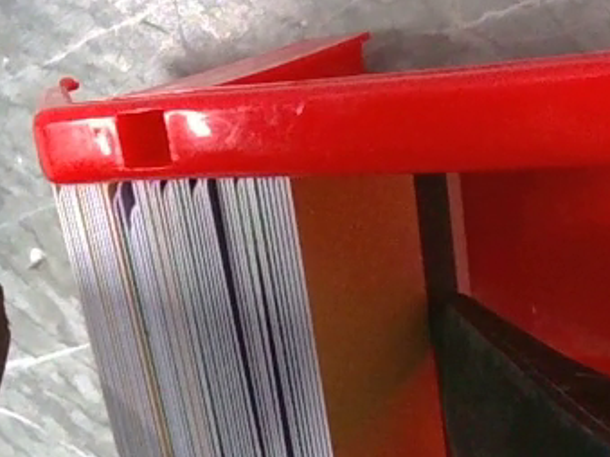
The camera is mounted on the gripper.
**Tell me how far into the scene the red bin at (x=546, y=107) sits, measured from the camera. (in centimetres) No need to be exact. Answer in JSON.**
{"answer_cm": 8}

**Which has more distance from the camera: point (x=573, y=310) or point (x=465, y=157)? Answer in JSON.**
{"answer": "point (x=573, y=310)"}

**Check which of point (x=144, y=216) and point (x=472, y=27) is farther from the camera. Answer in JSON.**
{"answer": "point (x=472, y=27)"}

